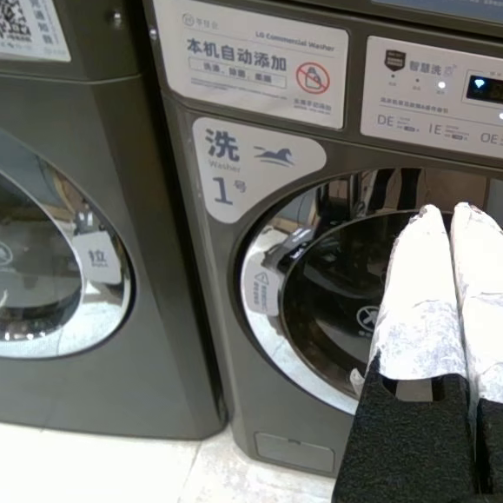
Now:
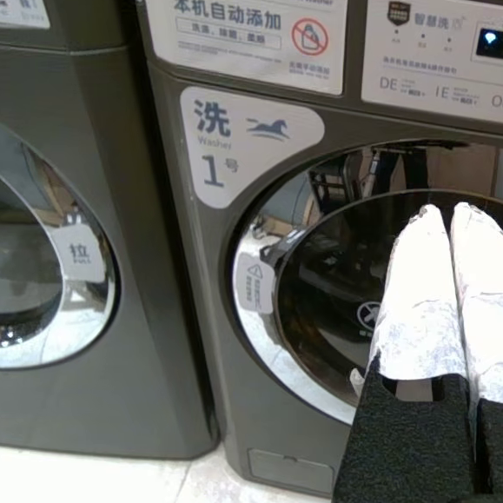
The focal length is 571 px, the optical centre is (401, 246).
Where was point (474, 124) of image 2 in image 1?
[465, 157]
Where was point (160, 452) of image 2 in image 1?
[172, 432]
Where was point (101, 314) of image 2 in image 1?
[116, 308]
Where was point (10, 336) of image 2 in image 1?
[35, 329]
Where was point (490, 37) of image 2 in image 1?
[479, 83]
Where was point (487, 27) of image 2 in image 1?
[477, 74]
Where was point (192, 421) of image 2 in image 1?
[201, 405]
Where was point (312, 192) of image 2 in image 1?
[314, 209]
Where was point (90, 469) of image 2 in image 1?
[107, 448]
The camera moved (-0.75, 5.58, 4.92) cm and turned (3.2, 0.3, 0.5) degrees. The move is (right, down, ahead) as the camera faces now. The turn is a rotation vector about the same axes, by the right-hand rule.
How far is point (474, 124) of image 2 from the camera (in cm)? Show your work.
Same point in image 1: (465, 157)
Lens distortion: small
Without the rotation = (465, 157) rotated by (-3.2, -0.3, -0.5) degrees = (461, 189)
Shift in y = 189 - 124 = 65 px
Pixels from centre = 189 - 246 = -57 px
Depth = (focal length * move down - pixels from centre * move ahead) / shift = (571 * 5.58 - (-57) * 4.92) / 65 = (3186.18 - (-280.44)) / 65 = 3466.62 / 65 = 53.3 cm
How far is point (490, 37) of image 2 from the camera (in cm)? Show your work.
Same point in image 1: (479, 83)
Lens distortion: small
Without the rotation = (479, 83) rotated by (-3.2, -0.3, -0.5) degrees = (474, 116)
Shift in y = 116 - 37 = 79 px
Pixels from centre = 116 - 246 = -130 px
Depth = (focal length * move down - pixels from centre * move ahead) / shift = (571 * 5.58 - (-130) * 4.92) / 79 = (3186.18 - (-639.6)) / 79 = 3825.78 / 79 = 48.4 cm
